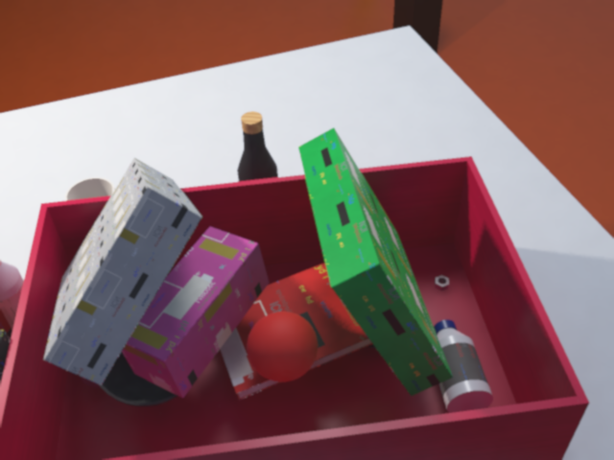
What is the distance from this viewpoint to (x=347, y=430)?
26.64 inches

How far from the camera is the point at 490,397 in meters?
0.844

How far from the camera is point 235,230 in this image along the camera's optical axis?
1003mm

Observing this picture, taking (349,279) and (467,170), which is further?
(467,170)

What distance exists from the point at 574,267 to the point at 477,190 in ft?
0.760

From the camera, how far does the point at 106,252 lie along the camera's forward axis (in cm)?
65.4

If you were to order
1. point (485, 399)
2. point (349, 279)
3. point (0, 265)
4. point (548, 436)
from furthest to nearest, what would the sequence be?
point (0, 265), point (485, 399), point (548, 436), point (349, 279)

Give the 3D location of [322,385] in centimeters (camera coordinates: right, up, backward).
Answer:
(2.1, -20.6, -90.7)

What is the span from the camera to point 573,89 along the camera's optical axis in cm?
302.9

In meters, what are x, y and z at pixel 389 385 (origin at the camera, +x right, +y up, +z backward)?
(0.109, -0.205, -0.903)

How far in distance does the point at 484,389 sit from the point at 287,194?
0.370 metres

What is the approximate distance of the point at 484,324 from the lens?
38.13 inches

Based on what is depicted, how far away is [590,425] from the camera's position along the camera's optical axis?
2.810 feet

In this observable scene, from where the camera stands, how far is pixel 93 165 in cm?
125.9

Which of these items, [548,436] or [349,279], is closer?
[349,279]

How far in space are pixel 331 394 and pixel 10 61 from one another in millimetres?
3069

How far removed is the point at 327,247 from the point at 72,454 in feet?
1.399
